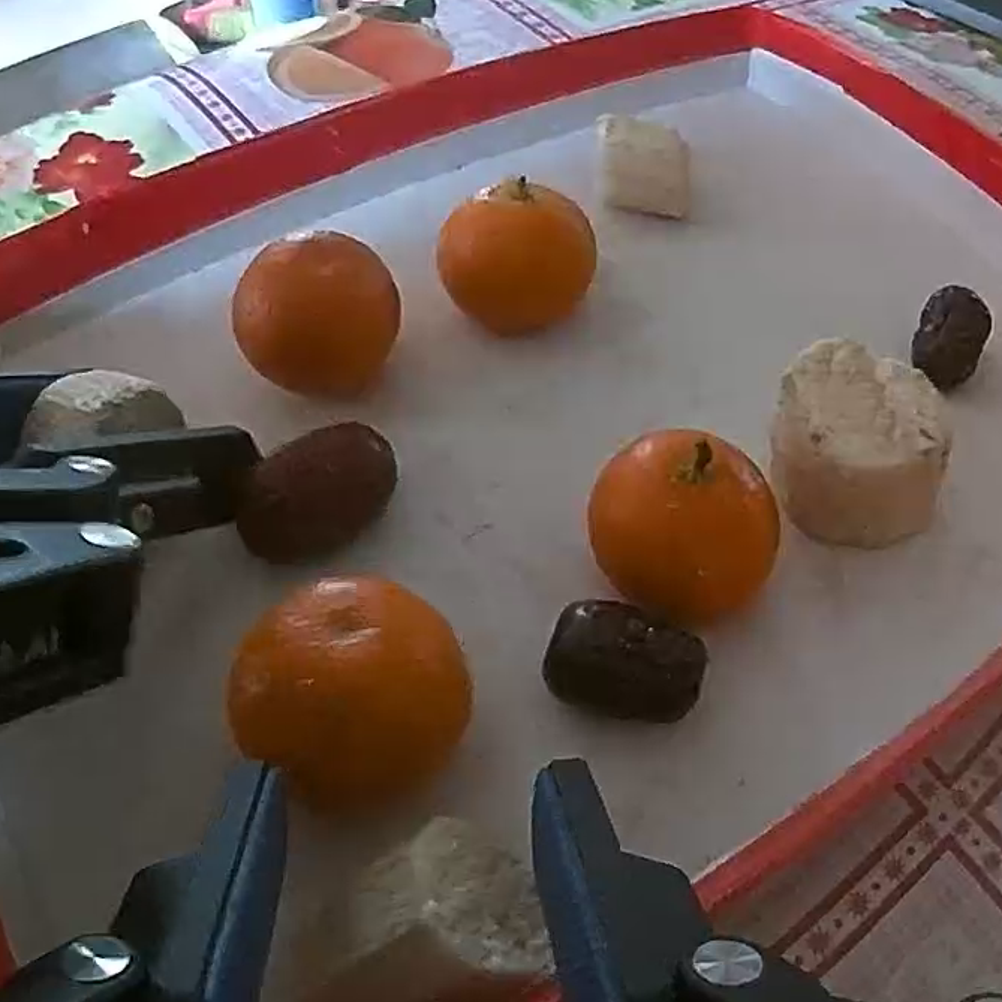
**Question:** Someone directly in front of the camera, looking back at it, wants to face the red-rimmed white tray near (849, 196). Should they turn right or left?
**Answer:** Left.

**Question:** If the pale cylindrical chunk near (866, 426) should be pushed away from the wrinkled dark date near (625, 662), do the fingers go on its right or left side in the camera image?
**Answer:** Left.

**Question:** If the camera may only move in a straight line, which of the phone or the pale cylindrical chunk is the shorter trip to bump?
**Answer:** The pale cylindrical chunk.

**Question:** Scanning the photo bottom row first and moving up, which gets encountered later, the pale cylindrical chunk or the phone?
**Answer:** The phone.

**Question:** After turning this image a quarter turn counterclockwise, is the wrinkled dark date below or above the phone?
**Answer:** Below.

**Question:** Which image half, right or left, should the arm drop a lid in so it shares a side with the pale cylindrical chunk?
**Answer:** Right.

